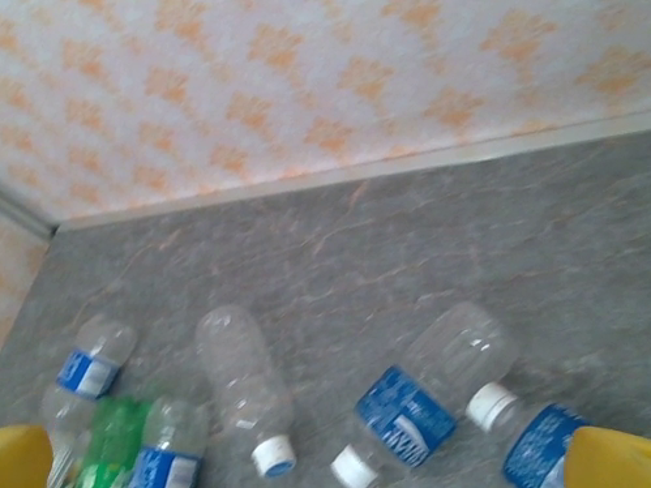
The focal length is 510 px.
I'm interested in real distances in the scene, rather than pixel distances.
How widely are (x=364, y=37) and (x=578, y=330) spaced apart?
1.026ft

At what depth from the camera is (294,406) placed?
465mm

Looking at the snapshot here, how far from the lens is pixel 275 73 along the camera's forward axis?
0.528 metres

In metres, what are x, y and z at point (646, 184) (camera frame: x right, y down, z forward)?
(0.268, -0.049, 0.433)

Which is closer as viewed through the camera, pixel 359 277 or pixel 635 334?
pixel 635 334

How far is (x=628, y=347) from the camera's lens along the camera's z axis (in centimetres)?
37.3

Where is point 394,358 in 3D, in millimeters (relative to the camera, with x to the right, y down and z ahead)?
(61, 101, 449)

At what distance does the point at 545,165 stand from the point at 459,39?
0.462 ft

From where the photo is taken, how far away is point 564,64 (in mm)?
467

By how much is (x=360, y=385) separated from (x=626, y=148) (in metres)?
0.315

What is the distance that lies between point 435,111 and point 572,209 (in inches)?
6.70

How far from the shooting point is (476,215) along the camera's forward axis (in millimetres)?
489

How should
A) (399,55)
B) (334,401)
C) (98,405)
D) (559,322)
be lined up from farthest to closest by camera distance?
(98,405) > (399,55) > (334,401) > (559,322)

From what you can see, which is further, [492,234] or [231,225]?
[231,225]

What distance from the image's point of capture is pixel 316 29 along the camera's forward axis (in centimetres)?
47.7

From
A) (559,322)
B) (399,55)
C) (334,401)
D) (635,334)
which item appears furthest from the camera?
(399,55)

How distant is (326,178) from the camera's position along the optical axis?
62.3 centimetres

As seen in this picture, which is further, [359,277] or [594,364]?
[359,277]

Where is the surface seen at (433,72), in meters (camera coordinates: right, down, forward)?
(0.103, -0.164, 0.496)

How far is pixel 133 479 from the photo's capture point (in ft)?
1.414

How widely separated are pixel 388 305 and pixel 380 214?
0.109m

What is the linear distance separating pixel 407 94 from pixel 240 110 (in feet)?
0.619

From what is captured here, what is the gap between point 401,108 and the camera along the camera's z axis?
541 mm
